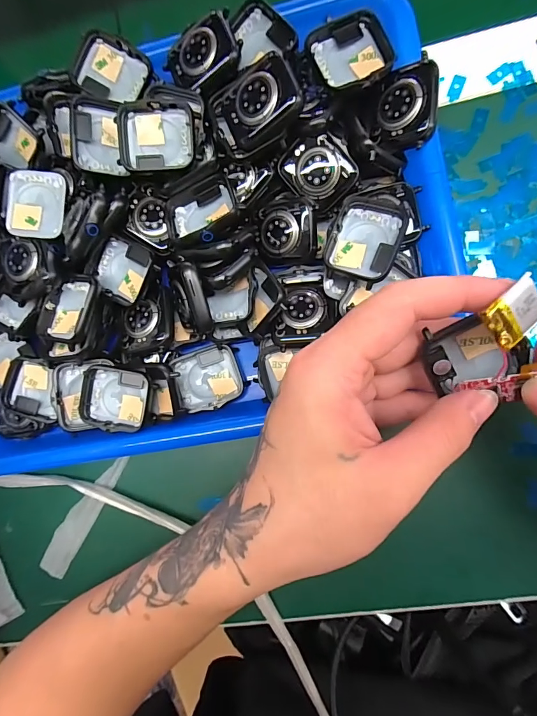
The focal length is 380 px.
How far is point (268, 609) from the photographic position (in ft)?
0.775

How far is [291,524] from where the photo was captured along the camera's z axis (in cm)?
13.5

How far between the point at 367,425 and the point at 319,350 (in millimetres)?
34

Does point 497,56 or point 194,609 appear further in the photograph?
point 497,56

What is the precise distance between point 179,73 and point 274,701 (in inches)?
16.69

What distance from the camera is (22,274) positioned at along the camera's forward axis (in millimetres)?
230

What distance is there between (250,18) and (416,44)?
9.7 centimetres

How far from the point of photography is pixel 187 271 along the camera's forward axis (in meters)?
0.213

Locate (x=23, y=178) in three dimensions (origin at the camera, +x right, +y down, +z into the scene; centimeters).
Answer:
(-14.4, -10.6, 22.5)

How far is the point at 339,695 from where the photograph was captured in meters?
0.260

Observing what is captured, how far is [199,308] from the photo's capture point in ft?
0.713

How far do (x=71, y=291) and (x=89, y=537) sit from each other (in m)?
0.167

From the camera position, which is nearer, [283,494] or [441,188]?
[283,494]

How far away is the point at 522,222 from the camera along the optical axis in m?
0.231

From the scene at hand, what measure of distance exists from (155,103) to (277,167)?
0.075 meters

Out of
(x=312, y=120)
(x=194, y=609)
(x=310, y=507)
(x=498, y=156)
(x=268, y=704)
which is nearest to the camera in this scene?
(x=310, y=507)

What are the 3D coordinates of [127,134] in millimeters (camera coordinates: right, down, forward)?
(-81, -128, 219)

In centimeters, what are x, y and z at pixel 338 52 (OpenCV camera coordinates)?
(4.0, -17.3, 21.6)

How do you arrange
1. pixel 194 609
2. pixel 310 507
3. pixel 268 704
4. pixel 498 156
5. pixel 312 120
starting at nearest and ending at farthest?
1. pixel 310 507
2. pixel 194 609
3. pixel 312 120
4. pixel 498 156
5. pixel 268 704

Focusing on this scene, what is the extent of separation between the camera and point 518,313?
13.6 centimetres

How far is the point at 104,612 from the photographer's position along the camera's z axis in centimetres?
17.8

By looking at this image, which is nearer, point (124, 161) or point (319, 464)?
point (319, 464)
